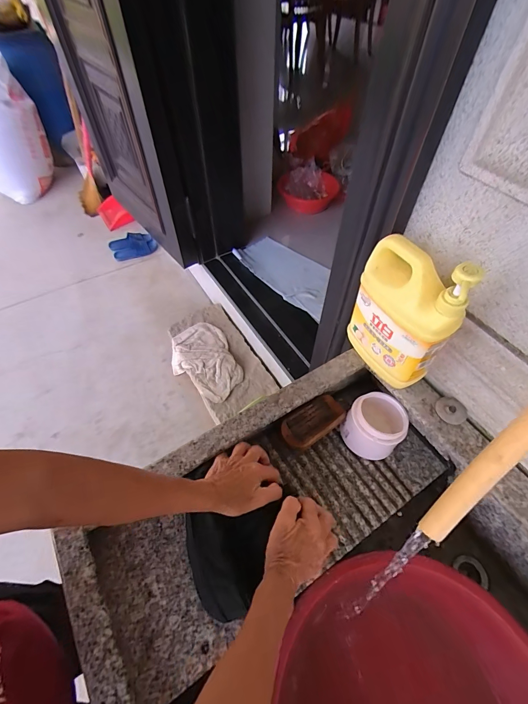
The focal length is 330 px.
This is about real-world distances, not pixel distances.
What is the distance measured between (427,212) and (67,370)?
151.6cm

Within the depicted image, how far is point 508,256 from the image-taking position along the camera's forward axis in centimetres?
37.6

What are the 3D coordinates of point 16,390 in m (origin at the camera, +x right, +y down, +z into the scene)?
(-1.043, 0.161, 1.379)

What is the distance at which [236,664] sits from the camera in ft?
0.95

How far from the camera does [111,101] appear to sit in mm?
1195

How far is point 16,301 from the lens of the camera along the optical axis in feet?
5.96

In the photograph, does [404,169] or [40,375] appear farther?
[40,375]

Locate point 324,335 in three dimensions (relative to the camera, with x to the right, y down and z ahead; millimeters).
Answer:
(159, -44, 856)

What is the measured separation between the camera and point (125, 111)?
1.19 meters

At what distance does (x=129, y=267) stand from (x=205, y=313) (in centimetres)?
68.2

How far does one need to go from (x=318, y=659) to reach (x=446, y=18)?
32.10 inches

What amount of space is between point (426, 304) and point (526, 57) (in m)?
0.23

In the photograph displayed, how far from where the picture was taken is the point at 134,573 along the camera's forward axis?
42.2 centimetres

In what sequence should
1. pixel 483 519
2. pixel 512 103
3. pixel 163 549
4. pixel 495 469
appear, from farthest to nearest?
pixel 483 519
pixel 163 549
pixel 512 103
pixel 495 469

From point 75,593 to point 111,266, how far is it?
1829 mm

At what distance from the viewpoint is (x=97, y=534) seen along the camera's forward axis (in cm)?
44.3

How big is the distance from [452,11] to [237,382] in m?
1.10

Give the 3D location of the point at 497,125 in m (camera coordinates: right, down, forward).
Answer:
(0.225, -0.219, 0.316)

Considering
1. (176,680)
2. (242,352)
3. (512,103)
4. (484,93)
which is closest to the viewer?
(512,103)

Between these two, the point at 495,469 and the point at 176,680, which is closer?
the point at 495,469

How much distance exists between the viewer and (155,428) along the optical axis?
50.08 inches

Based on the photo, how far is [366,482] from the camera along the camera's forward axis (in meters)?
0.55

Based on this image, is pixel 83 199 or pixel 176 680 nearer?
pixel 176 680
